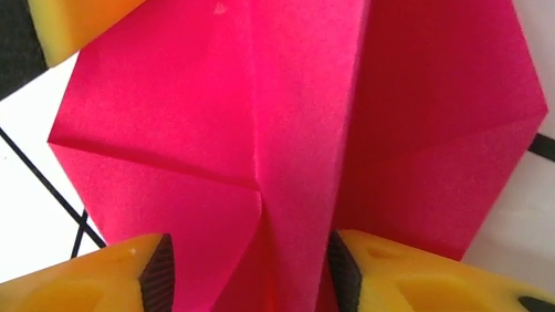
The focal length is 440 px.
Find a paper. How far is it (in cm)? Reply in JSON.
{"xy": [209, 121], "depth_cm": 10.2}
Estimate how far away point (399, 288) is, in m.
0.068
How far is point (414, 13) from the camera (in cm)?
8.8
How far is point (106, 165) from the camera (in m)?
0.106
